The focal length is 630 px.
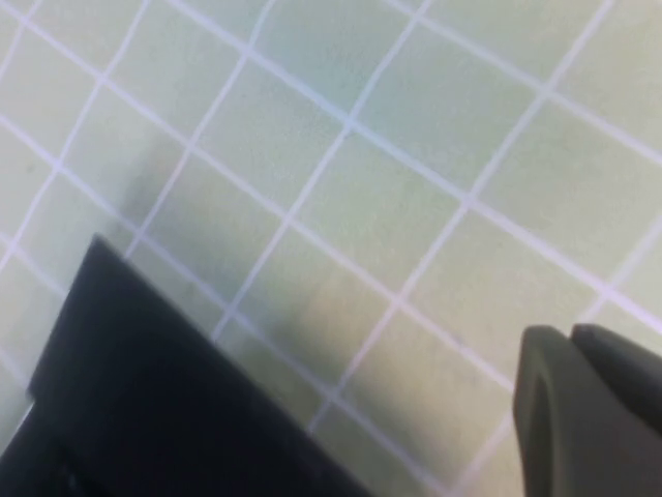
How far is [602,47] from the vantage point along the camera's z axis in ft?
0.610

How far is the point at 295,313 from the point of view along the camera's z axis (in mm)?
216

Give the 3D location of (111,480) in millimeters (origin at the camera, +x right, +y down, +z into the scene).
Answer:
(-70, 71, 205)

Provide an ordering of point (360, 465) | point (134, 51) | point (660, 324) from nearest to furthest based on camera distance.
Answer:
point (660, 324), point (360, 465), point (134, 51)

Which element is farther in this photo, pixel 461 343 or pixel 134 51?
pixel 134 51

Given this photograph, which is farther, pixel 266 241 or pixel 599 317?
pixel 266 241

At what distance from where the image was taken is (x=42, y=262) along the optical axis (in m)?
0.252

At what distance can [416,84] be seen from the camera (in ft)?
0.668

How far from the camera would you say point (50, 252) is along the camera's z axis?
25.1cm

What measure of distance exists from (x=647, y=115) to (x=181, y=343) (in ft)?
0.494

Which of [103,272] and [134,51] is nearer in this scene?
[103,272]

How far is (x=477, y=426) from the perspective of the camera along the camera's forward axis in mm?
195

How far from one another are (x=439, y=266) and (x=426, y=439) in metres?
0.055

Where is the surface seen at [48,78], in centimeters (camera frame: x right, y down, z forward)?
(-11.3, -7.4, 25.6)

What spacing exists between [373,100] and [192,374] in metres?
0.105

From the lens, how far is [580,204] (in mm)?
186

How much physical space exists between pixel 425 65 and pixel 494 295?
0.252 ft

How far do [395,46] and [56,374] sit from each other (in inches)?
6.17

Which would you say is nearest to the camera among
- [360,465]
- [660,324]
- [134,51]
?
[660,324]

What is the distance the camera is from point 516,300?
19.1 centimetres

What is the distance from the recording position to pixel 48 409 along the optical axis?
8.45 inches

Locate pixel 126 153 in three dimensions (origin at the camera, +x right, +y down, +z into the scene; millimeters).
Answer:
(-77, -41, 240)

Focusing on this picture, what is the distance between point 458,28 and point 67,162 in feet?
0.512
